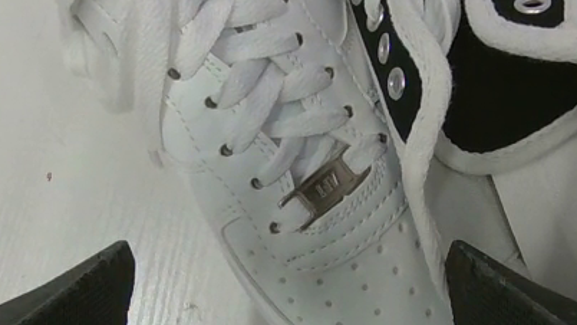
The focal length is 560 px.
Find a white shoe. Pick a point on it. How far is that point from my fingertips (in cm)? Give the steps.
Where the fingertips would meet: pixel (287, 258), depth: about 14.9 cm
White shoe: pixel (297, 193), depth: about 16.0 cm
Forward = object depth - fingertip depth = 16.0 - 14.9 = 1.1 cm
Right of the fingertips: about 0.3 cm
Down from the fingertips: about -1.7 cm
Distance = sqrt(forward^2 + right^2 + down^2) = sqrt(1.1^2 + 0.3^2 + (-1.7)^2) = 2.0 cm
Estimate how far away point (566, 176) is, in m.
0.171
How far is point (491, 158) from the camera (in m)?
0.177
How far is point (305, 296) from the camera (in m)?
0.167
